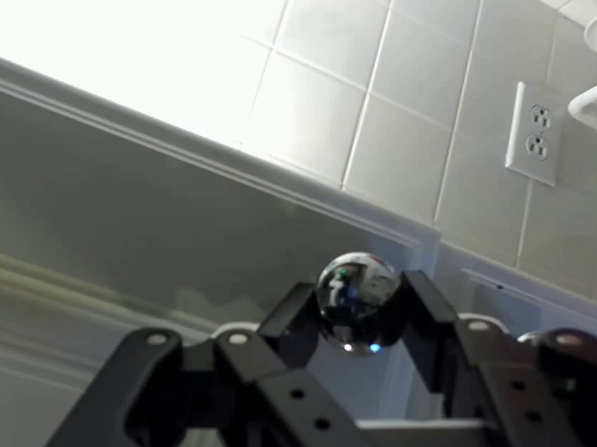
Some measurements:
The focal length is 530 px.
Prompt: Distance of the round silver knob seen at <358, 287> from camera < 11 inches? Return a boolean.
Response: True

